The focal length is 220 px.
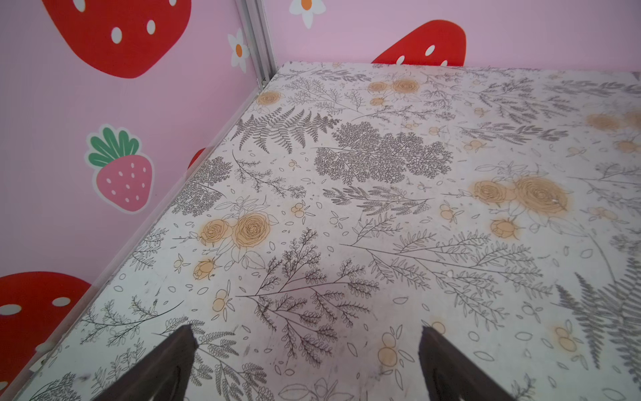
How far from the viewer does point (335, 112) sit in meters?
0.326

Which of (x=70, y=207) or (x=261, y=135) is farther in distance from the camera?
(x=261, y=135)

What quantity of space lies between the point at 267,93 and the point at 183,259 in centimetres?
29.1

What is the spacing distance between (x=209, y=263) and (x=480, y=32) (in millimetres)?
470

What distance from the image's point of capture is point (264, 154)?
0.296m

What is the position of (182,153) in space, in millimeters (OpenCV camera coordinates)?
(-195, -74, 334)

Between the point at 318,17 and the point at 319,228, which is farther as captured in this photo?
the point at 318,17

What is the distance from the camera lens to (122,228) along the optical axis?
0.912 ft

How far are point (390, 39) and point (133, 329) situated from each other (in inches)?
19.42

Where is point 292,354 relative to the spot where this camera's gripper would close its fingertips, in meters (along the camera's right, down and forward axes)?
(-0.015, 0.050, 0.068)

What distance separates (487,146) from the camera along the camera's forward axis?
24.3 cm

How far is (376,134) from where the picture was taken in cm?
28.4

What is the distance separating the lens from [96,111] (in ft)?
0.770

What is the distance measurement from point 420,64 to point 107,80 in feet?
1.438

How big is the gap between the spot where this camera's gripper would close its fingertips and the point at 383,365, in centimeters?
8.9

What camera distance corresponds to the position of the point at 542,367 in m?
0.139

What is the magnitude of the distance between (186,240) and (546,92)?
1.504 ft

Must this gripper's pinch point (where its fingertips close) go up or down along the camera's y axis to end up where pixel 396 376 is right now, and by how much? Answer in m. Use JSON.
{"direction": "down", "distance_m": 0.054}

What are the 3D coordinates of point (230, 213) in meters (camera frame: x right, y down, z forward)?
(-0.092, 0.007, 0.248)

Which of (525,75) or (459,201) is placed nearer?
(459,201)

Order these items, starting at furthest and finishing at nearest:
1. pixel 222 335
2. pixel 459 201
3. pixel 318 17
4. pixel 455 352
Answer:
1. pixel 318 17
2. pixel 459 201
3. pixel 222 335
4. pixel 455 352

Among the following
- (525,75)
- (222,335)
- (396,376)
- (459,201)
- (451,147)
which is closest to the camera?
(396,376)

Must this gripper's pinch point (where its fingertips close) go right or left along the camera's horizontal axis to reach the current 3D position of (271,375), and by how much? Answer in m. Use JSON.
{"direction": "left", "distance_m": 0.029}

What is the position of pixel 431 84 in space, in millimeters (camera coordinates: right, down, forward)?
(175, -169, 330)

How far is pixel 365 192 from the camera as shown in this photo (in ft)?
0.771

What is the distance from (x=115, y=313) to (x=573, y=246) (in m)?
0.388

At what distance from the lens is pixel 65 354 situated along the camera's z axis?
18.8 centimetres
